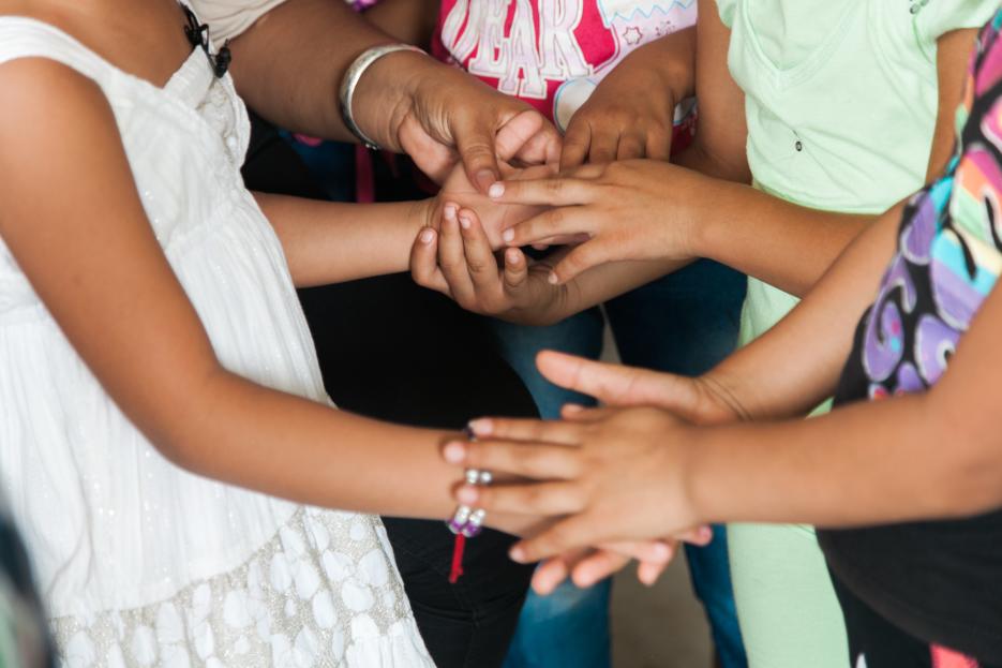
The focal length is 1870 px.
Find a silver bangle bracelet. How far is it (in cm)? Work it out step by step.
Pixel: (354, 80)
Edges: (347, 128), (384, 44)
Apparent size = √((384 - 347)² + (128 - 44)²) = 92 px
Physical size ≈ 5.8 cm
Distance = focal length × physical size / apparent size = 1870 × 5.8 / 92 = 117.9 cm
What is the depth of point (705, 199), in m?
1.04
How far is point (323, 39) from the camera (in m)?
1.23
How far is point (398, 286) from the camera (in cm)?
119.3
